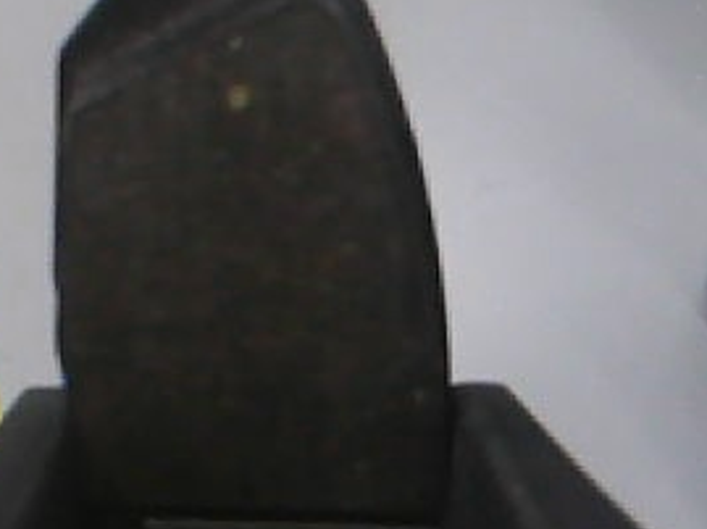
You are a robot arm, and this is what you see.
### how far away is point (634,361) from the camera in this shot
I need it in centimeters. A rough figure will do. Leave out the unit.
149

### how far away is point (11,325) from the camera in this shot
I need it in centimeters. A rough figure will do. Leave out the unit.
139

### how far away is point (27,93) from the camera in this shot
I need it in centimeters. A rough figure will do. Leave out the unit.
165

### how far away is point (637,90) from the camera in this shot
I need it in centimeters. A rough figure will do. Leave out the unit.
183

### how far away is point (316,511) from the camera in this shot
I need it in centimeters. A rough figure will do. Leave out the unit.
12

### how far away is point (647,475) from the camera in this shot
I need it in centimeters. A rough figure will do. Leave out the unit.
139

